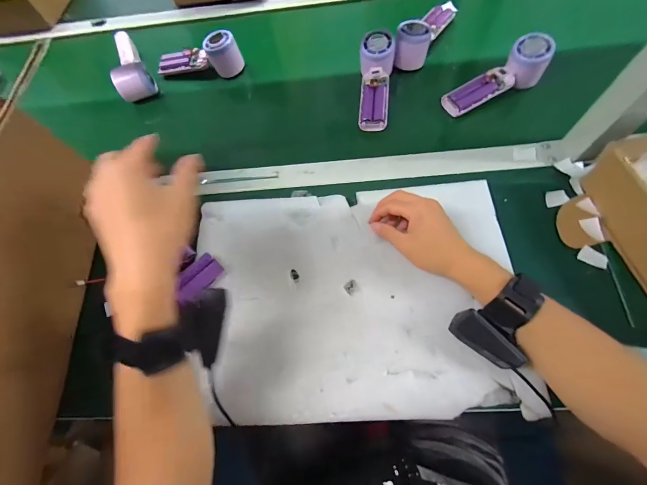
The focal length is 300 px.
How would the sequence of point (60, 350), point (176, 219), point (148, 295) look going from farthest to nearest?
point (60, 350), point (176, 219), point (148, 295)

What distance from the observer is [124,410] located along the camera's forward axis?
234mm

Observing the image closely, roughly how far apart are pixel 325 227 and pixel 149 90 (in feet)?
1.408

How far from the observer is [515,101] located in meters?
0.530

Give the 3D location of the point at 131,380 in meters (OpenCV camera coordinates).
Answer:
(-0.146, 0.105, 0.230)

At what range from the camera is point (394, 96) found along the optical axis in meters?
0.590

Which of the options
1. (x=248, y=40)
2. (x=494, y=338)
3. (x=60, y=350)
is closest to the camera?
(x=494, y=338)

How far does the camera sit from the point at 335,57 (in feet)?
2.616

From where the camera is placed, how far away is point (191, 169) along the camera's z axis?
0.268 meters

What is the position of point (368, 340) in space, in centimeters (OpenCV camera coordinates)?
(5.3, 11.5, 35.3)

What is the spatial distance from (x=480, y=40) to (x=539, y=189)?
1.548 ft

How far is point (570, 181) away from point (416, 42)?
31.6cm

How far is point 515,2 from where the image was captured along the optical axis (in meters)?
0.612

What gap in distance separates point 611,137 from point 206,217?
0.530 metres

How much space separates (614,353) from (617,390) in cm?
3.4

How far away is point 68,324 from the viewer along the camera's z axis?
367mm

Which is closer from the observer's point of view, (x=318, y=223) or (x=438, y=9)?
(x=318, y=223)

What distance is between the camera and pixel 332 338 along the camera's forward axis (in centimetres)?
35.9

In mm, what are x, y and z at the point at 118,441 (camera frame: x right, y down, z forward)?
(-160, 155, 236)

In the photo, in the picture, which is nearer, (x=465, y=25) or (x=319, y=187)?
(x=319, y=187)

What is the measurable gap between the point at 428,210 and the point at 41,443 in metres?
0.500

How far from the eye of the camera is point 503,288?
30.5cm
